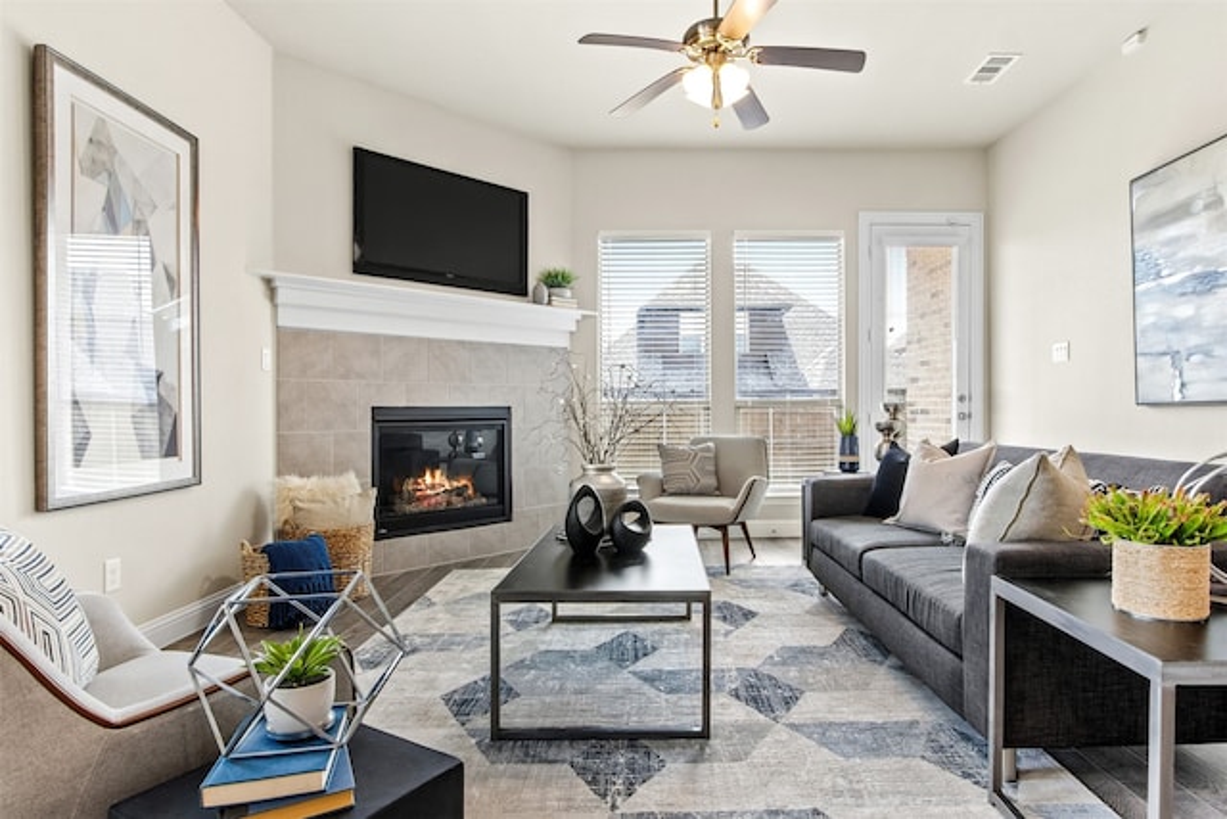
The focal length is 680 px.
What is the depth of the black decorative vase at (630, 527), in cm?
253.5
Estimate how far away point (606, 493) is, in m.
2.854
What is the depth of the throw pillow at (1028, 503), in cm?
193.8
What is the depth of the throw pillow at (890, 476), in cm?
346.1
